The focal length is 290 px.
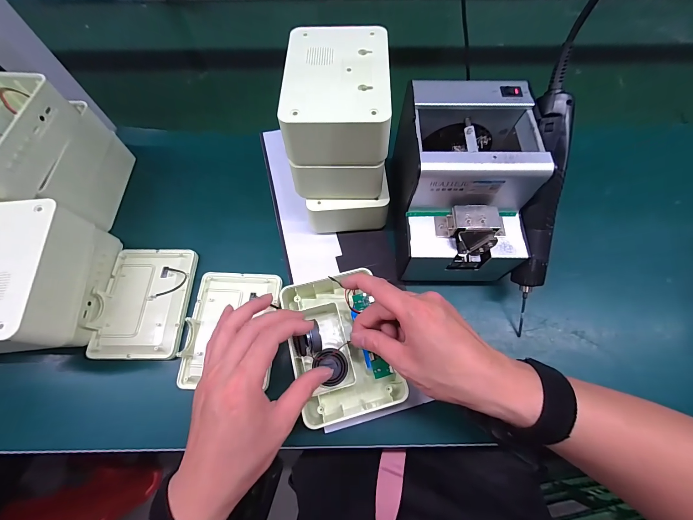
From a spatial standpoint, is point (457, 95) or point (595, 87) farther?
point (595, 87)

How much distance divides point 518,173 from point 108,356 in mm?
476

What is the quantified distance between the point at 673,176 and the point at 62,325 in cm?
78.5

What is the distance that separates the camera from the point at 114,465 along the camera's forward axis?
774mm

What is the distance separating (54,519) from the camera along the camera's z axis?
2.160 feet

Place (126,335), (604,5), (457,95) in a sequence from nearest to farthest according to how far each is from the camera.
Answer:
(457,95)
(126,335)
(604,5)

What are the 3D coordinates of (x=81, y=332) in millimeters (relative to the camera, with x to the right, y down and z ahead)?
(-295, 81, 325)

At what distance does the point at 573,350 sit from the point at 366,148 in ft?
1.095

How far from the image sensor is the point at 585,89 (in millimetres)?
529

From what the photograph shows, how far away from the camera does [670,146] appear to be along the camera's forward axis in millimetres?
428

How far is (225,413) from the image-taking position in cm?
20.9

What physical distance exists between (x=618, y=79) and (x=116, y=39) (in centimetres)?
103.1

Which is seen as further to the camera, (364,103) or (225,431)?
(364,103)

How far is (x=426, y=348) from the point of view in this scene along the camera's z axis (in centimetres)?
22.8

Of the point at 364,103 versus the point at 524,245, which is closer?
the point at 364,103

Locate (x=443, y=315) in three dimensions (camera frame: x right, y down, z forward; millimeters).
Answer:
(79, 45, 238)

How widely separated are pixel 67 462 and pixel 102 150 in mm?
1120

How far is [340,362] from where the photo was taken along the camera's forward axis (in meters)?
0.327

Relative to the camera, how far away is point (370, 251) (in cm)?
38.6

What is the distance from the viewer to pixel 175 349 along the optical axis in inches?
13.18

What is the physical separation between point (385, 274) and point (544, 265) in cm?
17.8

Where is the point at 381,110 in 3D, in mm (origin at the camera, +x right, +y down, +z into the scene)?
(31, -133, 259)

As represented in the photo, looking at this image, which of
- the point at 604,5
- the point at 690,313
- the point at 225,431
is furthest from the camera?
the point at 604,5
